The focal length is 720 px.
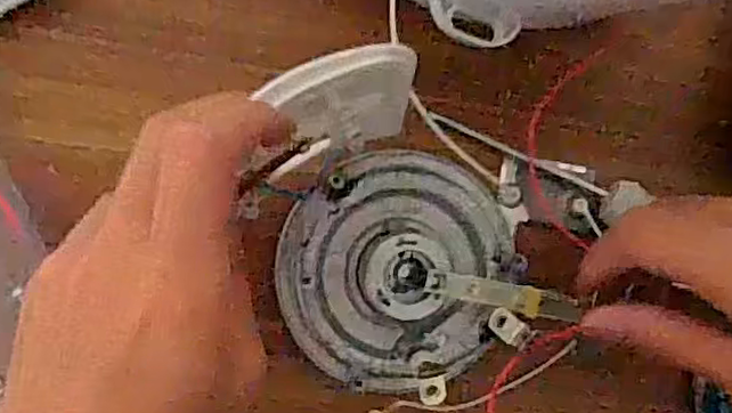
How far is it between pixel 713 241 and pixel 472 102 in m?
0.138

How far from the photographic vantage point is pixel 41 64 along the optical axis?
0.333m

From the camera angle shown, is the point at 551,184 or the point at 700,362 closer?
the point at 700,362

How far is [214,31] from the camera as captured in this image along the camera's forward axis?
35.4 cm

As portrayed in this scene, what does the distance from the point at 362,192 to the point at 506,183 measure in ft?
0.243

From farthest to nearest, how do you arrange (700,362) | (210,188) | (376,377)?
1. (376,377)
2. (700,362)
3. (210,188)

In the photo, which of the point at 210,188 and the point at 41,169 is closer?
the point at 210,188

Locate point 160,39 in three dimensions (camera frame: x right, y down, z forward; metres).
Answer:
(-0.094, -0.076, 0.348)

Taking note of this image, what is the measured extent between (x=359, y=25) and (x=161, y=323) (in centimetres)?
19.9

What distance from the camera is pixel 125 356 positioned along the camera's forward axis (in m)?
0.207

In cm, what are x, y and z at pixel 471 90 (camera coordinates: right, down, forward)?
(5.0, -5.4, 34.2)

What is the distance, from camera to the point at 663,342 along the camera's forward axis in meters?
0.250

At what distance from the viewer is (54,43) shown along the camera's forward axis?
335mm

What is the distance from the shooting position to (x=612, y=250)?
0.851 ft

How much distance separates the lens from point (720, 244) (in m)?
0.239

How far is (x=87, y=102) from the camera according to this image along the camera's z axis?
1.117 feet

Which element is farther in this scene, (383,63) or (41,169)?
(41,169)

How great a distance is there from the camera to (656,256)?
9.83 inches

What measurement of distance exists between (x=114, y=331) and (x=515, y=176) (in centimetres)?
20.8

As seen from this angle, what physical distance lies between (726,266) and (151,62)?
263 millimetres

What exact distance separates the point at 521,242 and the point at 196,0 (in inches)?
7.51

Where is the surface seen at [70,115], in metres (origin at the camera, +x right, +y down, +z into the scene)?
(-0.133, -0.040, 0.338)

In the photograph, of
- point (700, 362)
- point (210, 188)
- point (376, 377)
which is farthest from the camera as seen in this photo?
point (376, 377)
